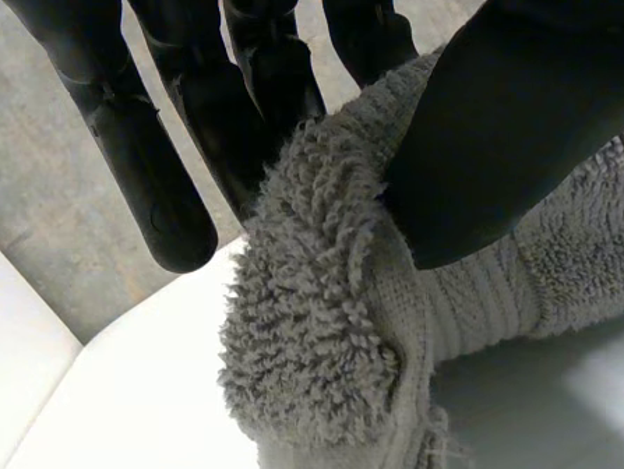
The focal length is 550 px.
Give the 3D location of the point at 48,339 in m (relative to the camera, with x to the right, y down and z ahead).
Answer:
(-0.277, 0.111, 0.586)

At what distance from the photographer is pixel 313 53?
62.4cm

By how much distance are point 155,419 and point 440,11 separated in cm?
53.4

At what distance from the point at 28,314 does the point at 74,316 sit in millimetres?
70

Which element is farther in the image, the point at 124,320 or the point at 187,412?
the point at 124,320

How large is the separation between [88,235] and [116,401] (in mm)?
280

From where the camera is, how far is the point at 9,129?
602 millimetres

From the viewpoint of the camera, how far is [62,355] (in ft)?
1.935

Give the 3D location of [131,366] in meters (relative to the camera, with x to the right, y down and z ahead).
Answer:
(-0.150, 0.111, 0.463)

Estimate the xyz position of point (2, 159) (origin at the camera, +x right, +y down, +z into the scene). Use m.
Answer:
(-0.333, -0.080, 0.607)

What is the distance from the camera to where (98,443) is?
1.177 ft

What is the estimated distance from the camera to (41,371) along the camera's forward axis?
53.6cm

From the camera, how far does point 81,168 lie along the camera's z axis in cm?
62.0

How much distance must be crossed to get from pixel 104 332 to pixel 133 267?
8.1 centimetres

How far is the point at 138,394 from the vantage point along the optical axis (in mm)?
395

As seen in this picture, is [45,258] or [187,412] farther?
[45,258]

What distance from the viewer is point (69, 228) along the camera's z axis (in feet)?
2.071

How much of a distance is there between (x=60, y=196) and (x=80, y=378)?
0.215m

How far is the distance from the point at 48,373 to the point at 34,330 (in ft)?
0.181

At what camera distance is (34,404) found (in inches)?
19.49
